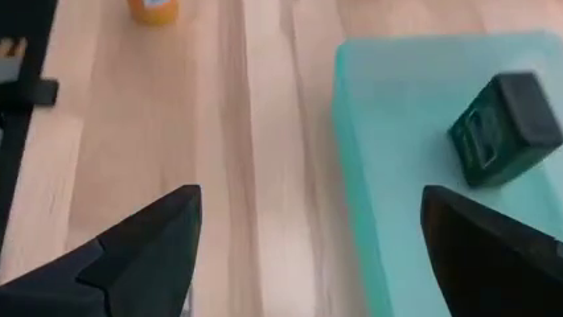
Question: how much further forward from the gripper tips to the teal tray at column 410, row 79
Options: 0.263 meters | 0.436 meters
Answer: 0.263 meters

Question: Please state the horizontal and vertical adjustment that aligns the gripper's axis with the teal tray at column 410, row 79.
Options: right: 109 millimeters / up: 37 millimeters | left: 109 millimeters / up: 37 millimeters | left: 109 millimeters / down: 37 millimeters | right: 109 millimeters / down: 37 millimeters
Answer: right: 109 millimeters / down: 37 millimeters

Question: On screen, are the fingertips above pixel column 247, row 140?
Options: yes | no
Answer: no

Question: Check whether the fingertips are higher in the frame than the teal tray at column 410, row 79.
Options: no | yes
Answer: no

